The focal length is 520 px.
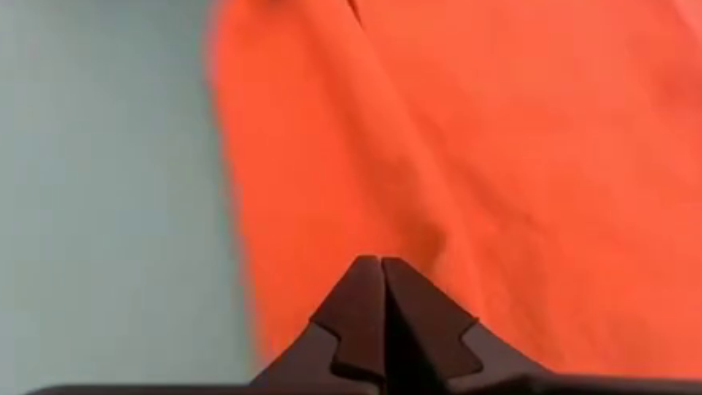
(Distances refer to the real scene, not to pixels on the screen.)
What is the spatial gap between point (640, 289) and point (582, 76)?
0.090 meters

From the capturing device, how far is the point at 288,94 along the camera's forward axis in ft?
0.667

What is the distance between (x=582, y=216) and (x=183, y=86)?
0.524 ft

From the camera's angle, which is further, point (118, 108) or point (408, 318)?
point (118, 108)

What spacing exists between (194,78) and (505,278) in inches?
5.59

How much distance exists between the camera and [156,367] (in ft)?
0.495

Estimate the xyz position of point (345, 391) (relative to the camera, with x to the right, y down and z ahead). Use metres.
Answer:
(0.000, 0.014, 0.037)

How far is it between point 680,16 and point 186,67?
8.49 inches

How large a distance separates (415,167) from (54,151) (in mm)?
134

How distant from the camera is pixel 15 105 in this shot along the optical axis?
196mm

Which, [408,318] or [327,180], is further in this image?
[327,180]

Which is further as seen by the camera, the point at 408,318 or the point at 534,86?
the point at 534,86

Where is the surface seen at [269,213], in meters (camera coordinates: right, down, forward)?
(-0.029, 0.006, 0.179)

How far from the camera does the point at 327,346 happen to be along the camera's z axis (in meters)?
0.067

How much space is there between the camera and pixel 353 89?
0.202 metres

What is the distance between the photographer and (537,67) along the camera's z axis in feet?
0.710

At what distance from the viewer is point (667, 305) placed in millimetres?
173

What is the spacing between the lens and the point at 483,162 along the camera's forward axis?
19.5 centimetres

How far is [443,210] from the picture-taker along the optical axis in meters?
0.181

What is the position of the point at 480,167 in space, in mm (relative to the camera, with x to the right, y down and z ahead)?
(48, -11, 194)

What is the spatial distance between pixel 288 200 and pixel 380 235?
0.035m
